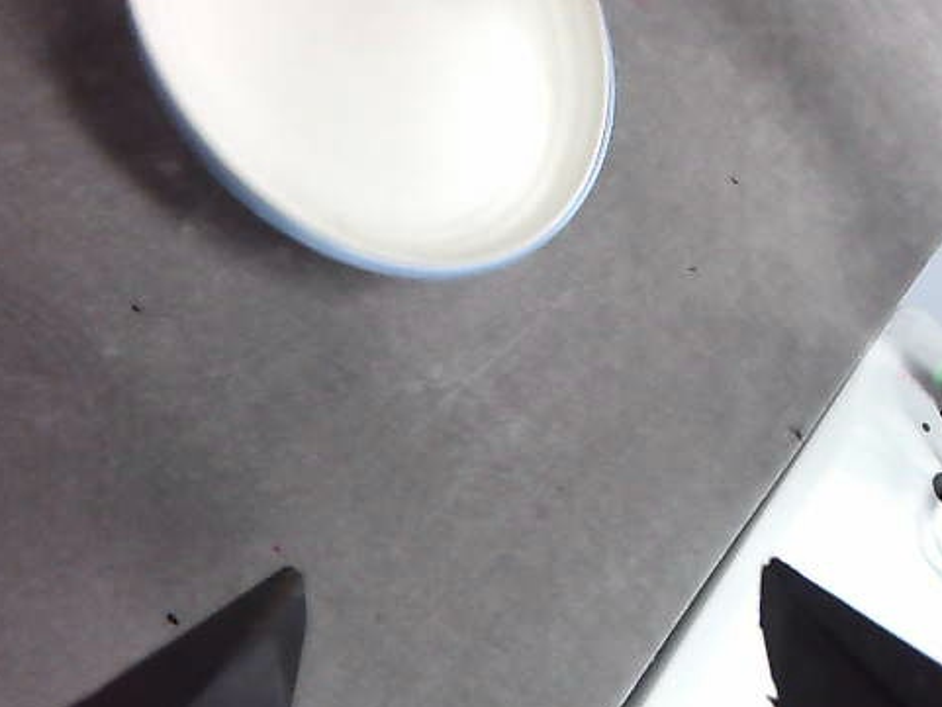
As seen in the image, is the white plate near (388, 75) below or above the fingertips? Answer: Above
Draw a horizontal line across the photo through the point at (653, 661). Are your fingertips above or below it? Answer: Above
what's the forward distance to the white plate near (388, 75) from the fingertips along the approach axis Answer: About 0.343 m
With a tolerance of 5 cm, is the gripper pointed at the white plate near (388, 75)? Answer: No
